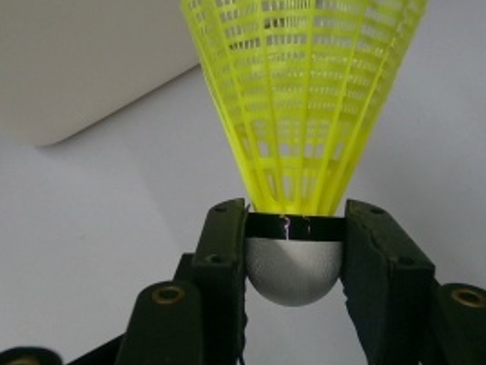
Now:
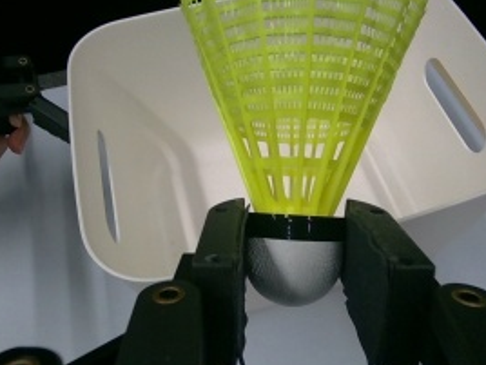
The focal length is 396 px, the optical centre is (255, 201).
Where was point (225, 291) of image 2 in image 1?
on the gripper
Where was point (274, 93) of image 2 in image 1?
moved
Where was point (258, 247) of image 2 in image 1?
moved
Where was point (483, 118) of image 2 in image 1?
out of view
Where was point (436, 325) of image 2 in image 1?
on the gripper
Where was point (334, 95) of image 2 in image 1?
moved
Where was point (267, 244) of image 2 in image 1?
moved
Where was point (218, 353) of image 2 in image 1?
on the gripper
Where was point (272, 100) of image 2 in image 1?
moved
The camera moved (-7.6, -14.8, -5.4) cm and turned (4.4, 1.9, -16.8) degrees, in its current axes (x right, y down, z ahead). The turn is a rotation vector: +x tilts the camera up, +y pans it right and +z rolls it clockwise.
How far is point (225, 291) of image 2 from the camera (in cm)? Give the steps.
Same point in image 1: it moves with the camera, so can't triangulate
Depth ≈ 7.2 cm
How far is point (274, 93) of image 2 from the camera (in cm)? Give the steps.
Same point in image 1: it moved, so can't triangulate
Depth ≈ 8.3 cm
